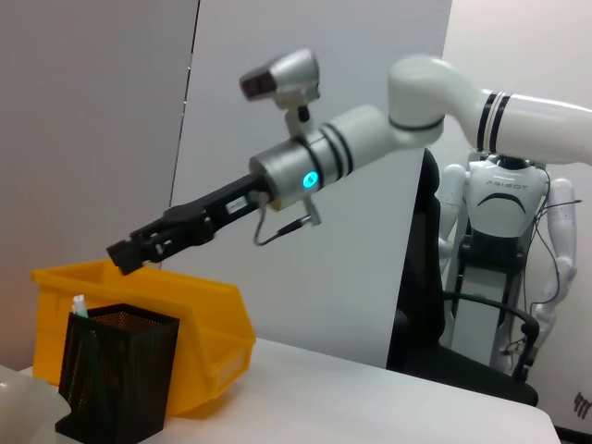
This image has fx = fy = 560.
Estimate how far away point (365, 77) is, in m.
0.876
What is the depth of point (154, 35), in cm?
82.9
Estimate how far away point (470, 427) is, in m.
0.673
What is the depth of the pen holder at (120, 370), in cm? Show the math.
Physical size: about 9.6 cm
Opposite edges: (62, 368), (169, 383)
Size in the image = sqrt((169 - 62)^2 + (383 - 368)^2) = 108 px
Distance from the camera = focal length * physical size / size in the image = 560 * 9.6 / 108 = 49.8 cm
